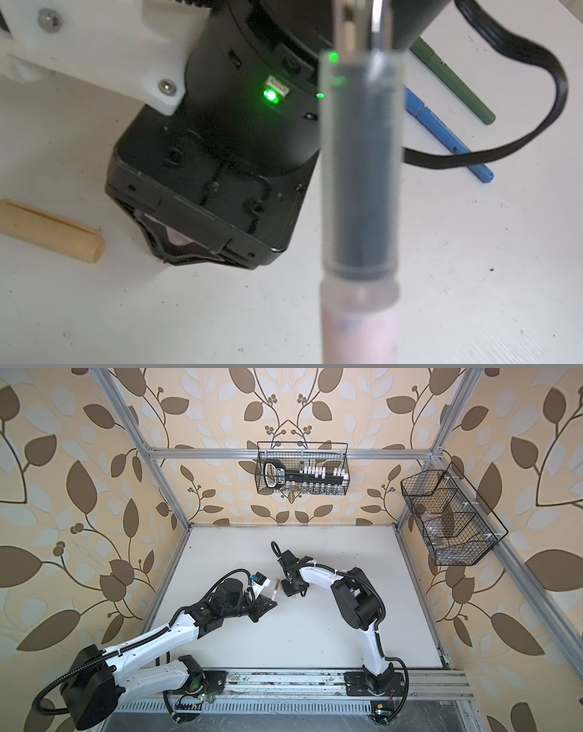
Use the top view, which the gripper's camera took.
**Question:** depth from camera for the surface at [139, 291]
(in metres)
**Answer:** 0.238

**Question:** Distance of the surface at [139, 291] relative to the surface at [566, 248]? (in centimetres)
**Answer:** 32.5

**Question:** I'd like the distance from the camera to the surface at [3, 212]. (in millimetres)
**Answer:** 238

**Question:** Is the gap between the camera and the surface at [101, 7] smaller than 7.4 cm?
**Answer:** no

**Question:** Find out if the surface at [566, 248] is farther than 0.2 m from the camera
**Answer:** yes

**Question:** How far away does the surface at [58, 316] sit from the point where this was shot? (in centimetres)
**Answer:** 22.5

